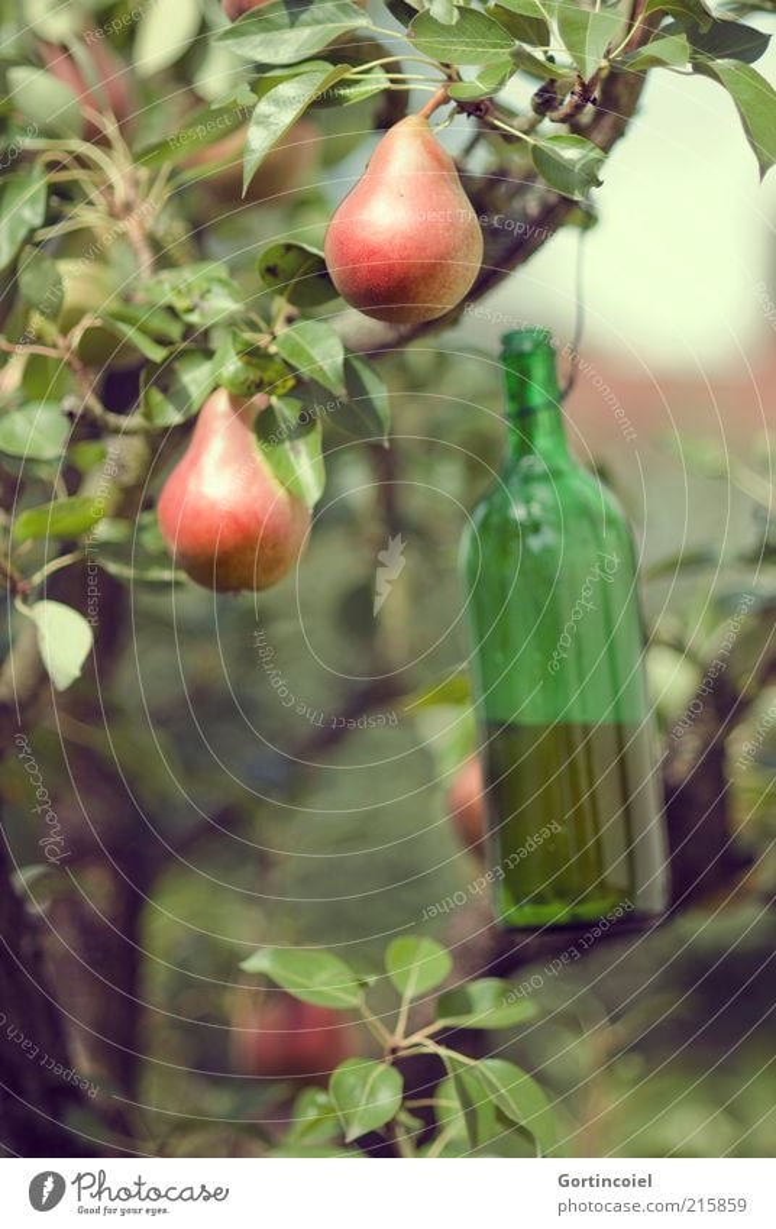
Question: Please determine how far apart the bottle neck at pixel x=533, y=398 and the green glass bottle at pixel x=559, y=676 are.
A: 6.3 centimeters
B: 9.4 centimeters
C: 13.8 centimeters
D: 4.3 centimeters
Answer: C

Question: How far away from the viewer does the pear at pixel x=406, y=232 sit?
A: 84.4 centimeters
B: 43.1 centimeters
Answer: A

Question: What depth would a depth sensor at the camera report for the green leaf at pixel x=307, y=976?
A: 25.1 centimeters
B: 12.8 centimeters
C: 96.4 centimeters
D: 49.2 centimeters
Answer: C

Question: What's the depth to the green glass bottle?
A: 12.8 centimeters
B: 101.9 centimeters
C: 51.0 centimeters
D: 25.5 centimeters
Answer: B

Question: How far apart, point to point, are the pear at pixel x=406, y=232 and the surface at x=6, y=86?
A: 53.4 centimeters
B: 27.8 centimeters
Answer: B

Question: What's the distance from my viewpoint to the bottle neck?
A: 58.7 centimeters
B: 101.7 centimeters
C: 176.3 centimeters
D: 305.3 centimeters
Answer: B

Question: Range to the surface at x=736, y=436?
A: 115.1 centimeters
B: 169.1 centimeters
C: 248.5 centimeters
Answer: A

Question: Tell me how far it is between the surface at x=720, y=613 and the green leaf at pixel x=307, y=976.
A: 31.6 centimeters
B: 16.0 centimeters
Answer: A

